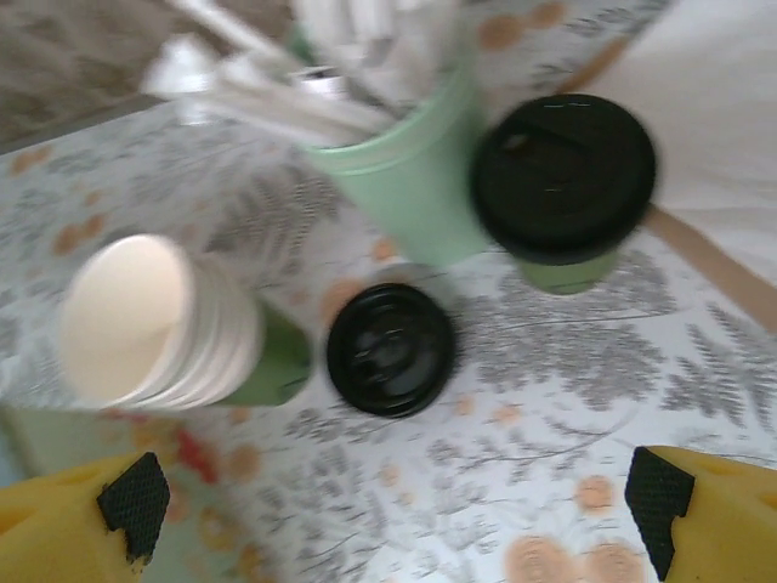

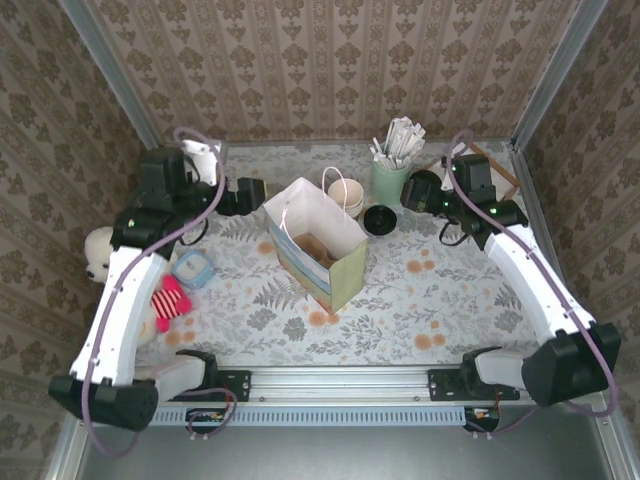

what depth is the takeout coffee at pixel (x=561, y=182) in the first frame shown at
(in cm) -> 21.3 cm
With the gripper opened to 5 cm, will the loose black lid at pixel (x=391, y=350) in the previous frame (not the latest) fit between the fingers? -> no
